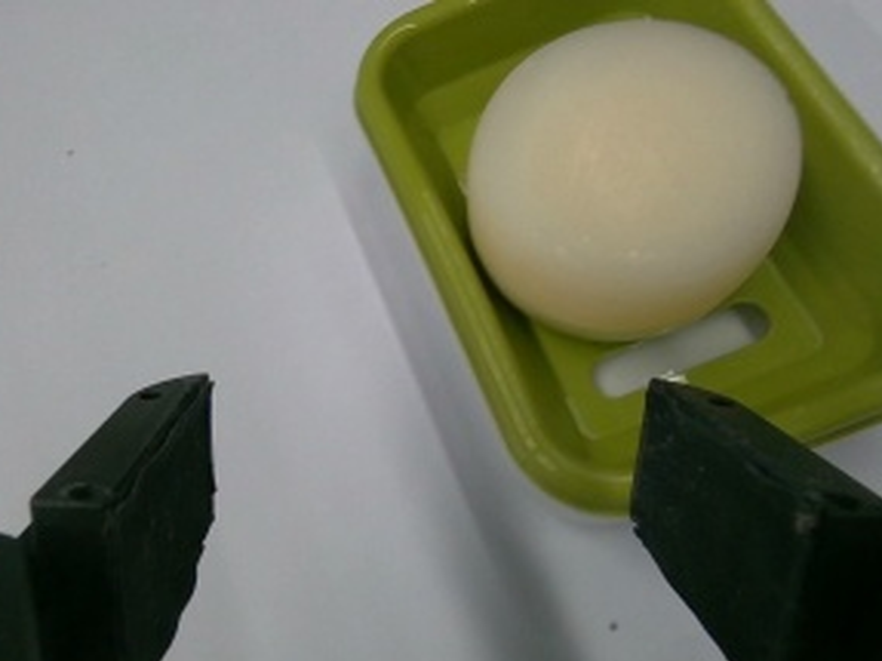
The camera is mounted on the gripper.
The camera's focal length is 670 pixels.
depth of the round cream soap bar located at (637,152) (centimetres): 12.9
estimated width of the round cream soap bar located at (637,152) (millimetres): 68
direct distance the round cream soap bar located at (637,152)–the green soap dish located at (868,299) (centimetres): 6.1
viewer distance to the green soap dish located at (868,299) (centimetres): 14.0
